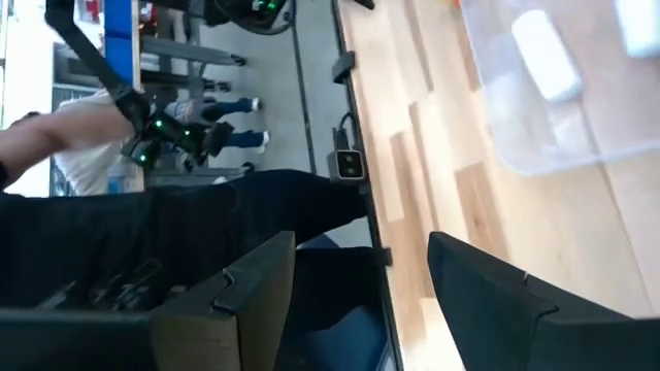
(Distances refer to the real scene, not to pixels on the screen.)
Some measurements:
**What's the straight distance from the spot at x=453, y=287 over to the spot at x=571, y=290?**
~10.4 in

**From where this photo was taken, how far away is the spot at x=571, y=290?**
~11.0 in

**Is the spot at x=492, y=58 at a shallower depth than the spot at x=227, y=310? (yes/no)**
no

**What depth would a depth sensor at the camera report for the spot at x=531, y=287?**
~2.7 in

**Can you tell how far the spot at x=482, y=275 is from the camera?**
~2.9 in

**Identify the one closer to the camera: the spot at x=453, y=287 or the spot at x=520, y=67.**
the spot at x=453, y=287

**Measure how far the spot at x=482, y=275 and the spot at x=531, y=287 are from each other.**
~0.4 in

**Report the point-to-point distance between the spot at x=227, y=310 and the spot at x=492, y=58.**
~14.3 in

